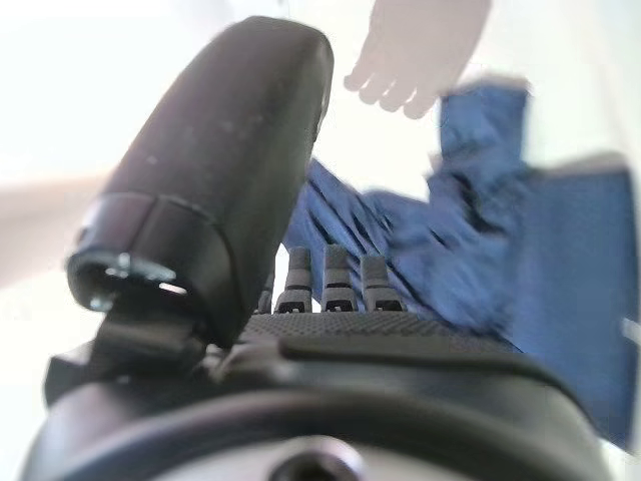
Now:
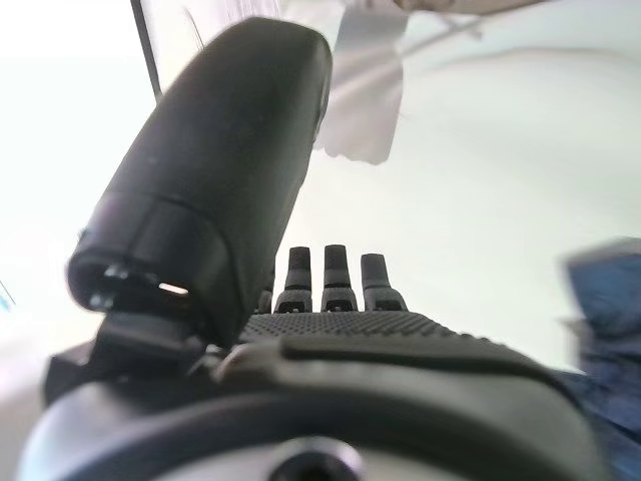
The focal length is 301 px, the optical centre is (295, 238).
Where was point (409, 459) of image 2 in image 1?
on the gripper
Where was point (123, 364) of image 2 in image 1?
on the gripper
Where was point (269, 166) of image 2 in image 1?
on the gripper
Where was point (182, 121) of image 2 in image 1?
on the gripper
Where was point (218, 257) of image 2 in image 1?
on the gripper
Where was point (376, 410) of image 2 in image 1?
on the gripper
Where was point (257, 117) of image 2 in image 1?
on the gripper
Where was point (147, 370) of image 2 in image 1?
on the gripper
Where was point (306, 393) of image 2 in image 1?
on the gripper
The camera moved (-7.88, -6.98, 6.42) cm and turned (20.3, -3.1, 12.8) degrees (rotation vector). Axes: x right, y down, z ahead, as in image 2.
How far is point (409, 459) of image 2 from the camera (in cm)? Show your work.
In image 1: it moves with the camera, so can't triangulate
Depth ≈ 4.8 cm
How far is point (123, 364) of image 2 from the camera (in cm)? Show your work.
In image 1: it moves with the camera, so can't triangulate
Depth ≈ 5.6 cm
